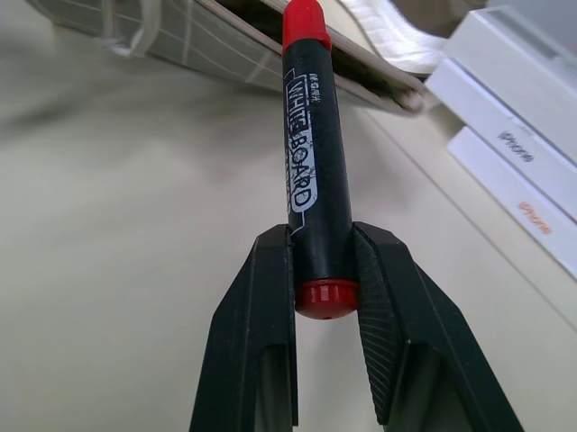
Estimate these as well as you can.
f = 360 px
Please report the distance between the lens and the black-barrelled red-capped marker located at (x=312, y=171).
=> Depth: 10 centimetres.
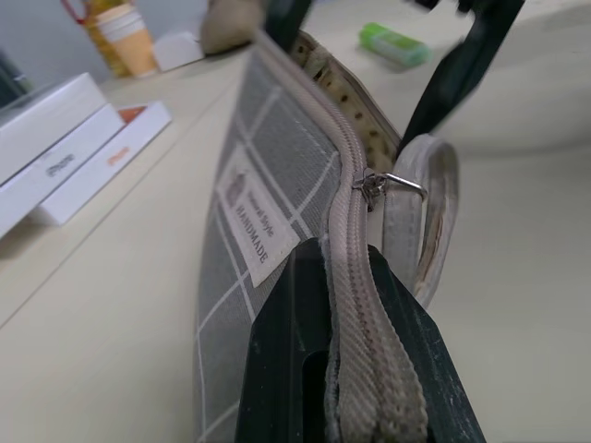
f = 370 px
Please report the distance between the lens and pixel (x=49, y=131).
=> Depth: 31 centimetres.
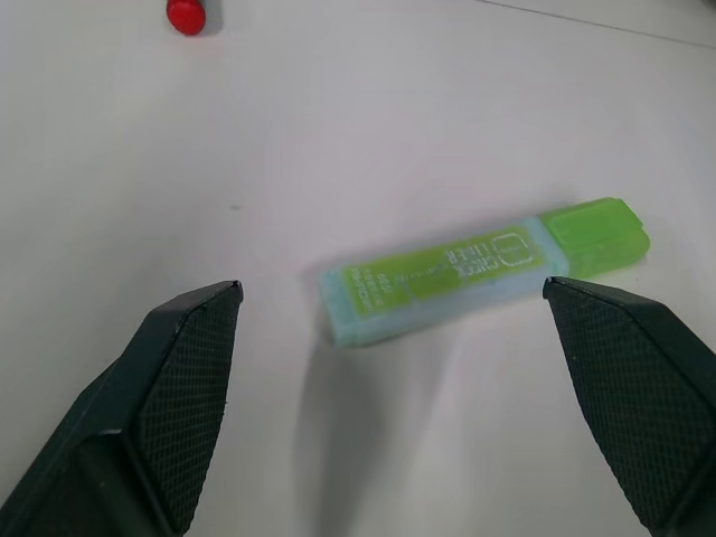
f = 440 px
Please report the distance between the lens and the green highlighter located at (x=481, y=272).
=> Depth: 14 centimetres.
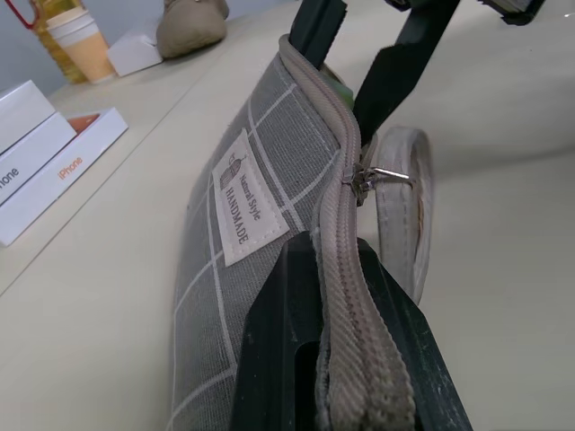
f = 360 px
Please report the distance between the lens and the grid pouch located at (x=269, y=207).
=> Depth: 12 centimetres.
